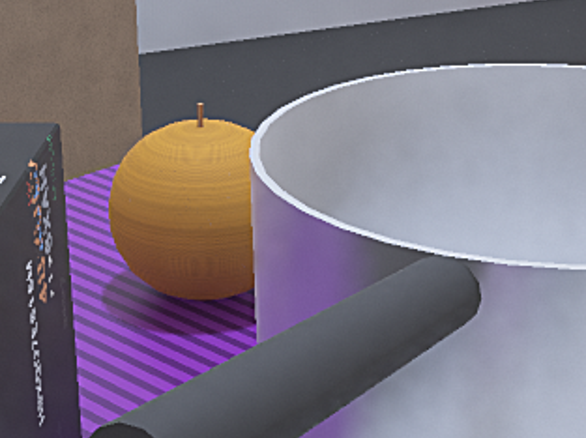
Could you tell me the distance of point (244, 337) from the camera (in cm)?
61.8

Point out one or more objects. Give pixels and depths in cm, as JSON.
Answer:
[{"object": "pot", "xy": [543, 369], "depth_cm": 41.0}]

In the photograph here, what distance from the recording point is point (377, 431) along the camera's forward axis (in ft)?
1.444

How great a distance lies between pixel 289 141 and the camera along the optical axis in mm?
532

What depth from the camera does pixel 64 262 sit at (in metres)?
0.399

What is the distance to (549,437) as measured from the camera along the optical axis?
41.8 cm

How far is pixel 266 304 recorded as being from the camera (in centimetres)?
47.7
